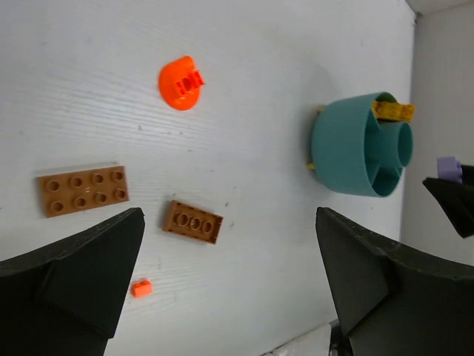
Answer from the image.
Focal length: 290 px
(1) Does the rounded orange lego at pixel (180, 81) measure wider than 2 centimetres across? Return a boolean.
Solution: true
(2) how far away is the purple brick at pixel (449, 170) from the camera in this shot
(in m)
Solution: about 0.348 metres
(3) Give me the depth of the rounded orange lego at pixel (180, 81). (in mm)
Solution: about 274 millimetres
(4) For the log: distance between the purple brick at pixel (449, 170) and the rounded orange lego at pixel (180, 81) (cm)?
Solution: about 33.0 centimetres
